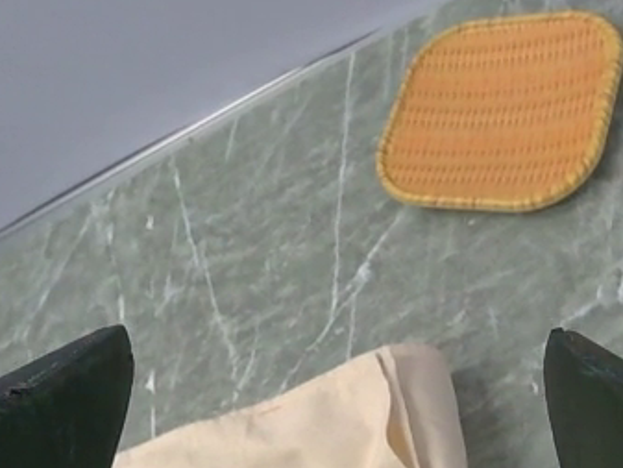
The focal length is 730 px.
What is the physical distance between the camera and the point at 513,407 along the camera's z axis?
0.496 meters

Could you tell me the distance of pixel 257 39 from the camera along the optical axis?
2.594ft

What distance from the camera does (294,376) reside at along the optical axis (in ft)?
1.996

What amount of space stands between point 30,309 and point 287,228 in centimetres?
34.6

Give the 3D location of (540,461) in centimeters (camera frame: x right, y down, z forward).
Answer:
(15.2, 15.1, 46.7)

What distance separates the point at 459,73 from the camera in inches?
25.98

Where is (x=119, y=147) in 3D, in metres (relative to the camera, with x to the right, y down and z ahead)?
(-0.231, -0.104, 0.898)

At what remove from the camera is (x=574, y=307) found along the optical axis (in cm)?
50.8

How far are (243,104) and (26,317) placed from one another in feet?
1.136

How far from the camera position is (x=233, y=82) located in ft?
2.742

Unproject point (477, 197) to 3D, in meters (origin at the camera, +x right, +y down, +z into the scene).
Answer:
(0.134, -0.029, 0.577)

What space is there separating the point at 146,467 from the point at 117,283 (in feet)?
1.033

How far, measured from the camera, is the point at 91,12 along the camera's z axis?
745 millimetres

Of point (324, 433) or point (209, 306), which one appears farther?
point (209, 306)

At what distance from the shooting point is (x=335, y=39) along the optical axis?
79.8cm

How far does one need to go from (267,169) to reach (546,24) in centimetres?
30.5

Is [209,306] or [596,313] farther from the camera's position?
[209,306]

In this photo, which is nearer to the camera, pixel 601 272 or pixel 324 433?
pixel 324 433

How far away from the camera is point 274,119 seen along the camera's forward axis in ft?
2.597

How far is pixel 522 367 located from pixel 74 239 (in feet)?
1.878

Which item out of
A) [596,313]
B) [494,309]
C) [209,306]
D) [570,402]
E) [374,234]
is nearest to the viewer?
[570,402]

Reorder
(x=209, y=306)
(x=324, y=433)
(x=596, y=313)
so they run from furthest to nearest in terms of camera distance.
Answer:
(x=209, y=306) → (x=596, y=313) → (x=324, y=433)

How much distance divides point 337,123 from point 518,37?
19.5cm
